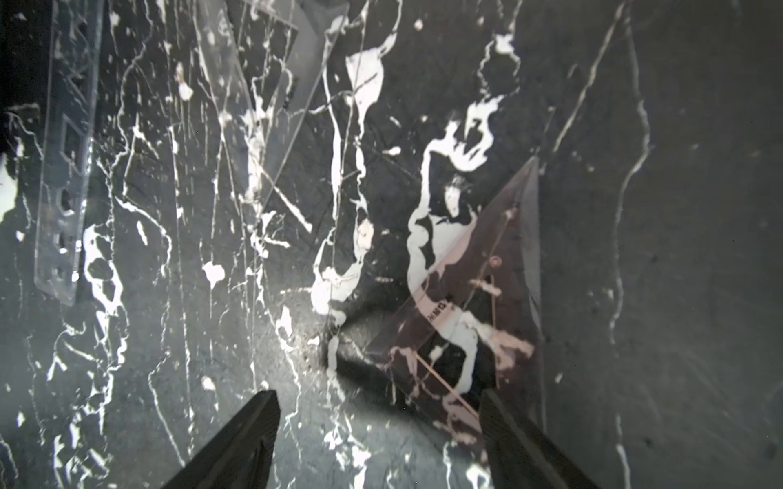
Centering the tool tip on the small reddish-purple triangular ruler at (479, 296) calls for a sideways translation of 0.030 metres to the right.
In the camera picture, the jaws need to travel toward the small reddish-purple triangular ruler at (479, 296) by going up.
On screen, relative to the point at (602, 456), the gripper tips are higher.
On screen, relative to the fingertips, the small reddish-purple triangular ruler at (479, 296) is higher.
